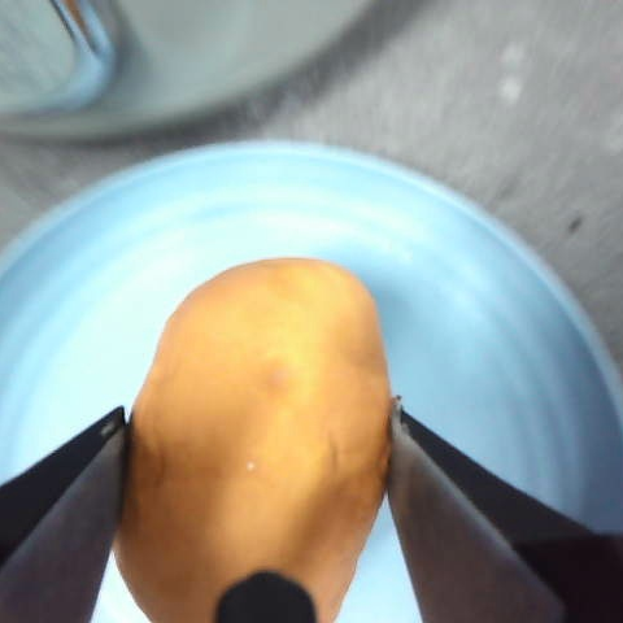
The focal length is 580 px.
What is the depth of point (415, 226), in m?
0.19
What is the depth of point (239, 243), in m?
0.20
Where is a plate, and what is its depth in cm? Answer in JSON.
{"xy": [501, 364], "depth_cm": 18.0}
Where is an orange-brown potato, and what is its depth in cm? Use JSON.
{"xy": [262, 441], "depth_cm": 10.3}
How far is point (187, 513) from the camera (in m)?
0.10
